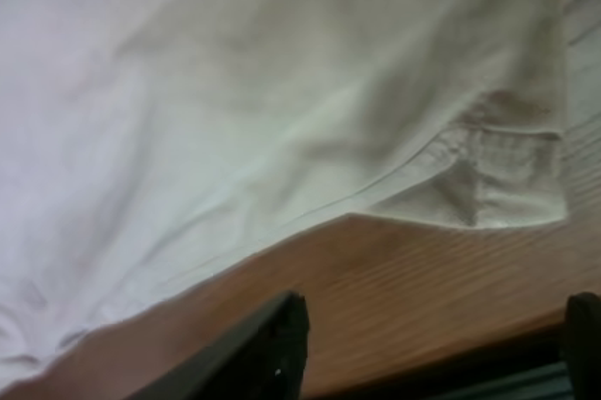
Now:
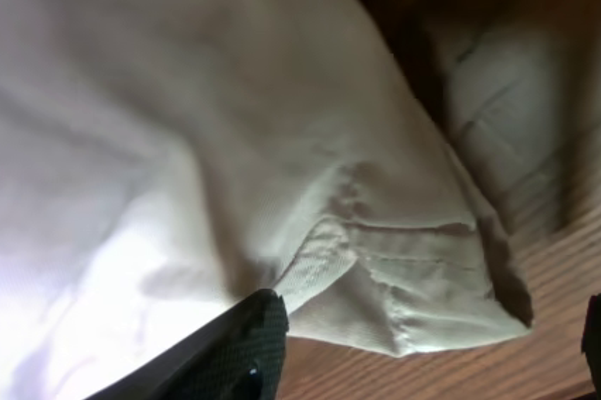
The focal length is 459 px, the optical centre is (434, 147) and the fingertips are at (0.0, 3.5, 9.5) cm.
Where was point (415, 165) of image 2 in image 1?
[539, 91]
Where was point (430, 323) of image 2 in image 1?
[504, 205]
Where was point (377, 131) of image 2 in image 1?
[518, 67]
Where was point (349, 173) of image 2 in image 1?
[485, 96]
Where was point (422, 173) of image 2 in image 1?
[542, 97]
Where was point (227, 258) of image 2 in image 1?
[376, 140]
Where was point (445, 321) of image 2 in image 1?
[515, 204]
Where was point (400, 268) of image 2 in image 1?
[504, 159]
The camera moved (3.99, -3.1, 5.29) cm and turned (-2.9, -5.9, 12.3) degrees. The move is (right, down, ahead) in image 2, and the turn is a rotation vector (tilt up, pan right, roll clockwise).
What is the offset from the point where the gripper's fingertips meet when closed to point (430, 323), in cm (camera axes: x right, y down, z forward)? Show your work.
Same point in image 1: (504, 205)
Lens distortion: small
With the camera's turn undone = (504, 205) rotated by (2.9, 5.9, -12.3) degrees = (561, 161)
Parallax in y = 161 - 323 = -162 px
Pixels from centre = 161 - 147 = 14 px
Depth = (focal length * move down - pixels from centre * move ahead) / parallax = (459 * (-3.1) - 14 * 5.29) / (-162) = (-1422.9 - 74.06) / (-162) = -1496.96 / (-162) = 9.2 cm
Right of the camera = (x - centre x) * depth / focal length = (430 - 434) * 9.2 / 459 = -0.1 cm
Down from the camera = (y - centre y) * depth / focal length = (323 - 147) * 9.2 / 459 = 3.5 cm
From the fingertips = (right, down, depth) - fingertips = (-0.1, 3.5, 9.2) - (0.0, 3.5, 9.5) = (-0.1, 0.0, -0.3) cm
Is that point where the fingertips would close? yes
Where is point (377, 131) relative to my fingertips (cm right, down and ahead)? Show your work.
Same point in image 1: (518, 67)
Lens distortion: small
With the camera's turn undone = (518, 67) rotated by (2.9, 5.9, -12.3) degrees = (546, 19)
Parallax in x = 546 - 377 = 169 px
Pixels from centre = 546 - 434 = 112 px
Depth = (focal length * move right - pixels from centre * move ahead) / parallax = (459 * 3.99 - 112 * 5.29) / 169 = (1831.41 - 592.48) / 169 = 1238.93 / 169 = 7.3 cm
Right of the camera = (x - centre x) * depth / focal length = (377 - 434) * 7.3 / 459 = -0.9 cm
Down from the camera = (y - centre y) * depth / focal length = (131 - 147) * 7.3 / 459 = -0.3 cm
From the fingertips = (right, down, depth) - fingertips = (-0.9, -0.3, 7.3) - (0.0, 3.5, 9.5) = (-0.9, -3.8, -2.2) cm
Is that point where the fingertips would close? no
